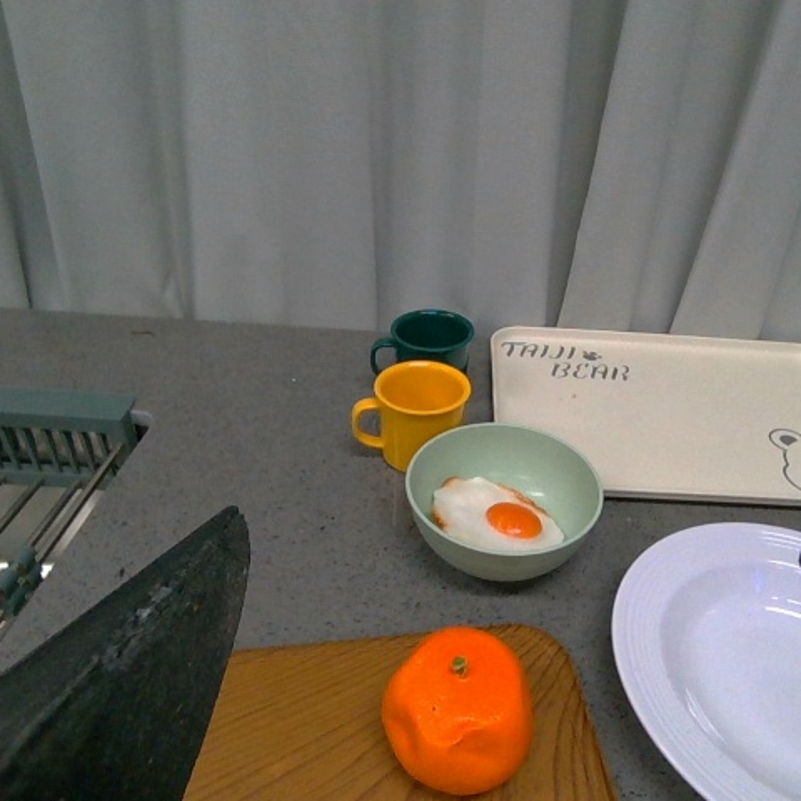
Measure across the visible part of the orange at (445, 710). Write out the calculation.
True size ≈ 7.1 cm
Opposite edges: (382, 710), (533, 710)
Size in pixels = 533 − 382 = 151 px
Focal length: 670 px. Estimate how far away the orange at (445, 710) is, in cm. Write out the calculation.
Distance = focal length × true size ÷ size in pixels = 670 × 7.1 ÷ 151 = 31.5 cm
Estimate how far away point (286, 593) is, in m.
0.430
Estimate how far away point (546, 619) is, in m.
0.430
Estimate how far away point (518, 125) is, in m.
0.614
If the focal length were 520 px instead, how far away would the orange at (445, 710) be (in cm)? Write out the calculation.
Distance = focal length × true size ÷ size in pixels = 520 × 7.1 ÷ 151 = 24.5 cm
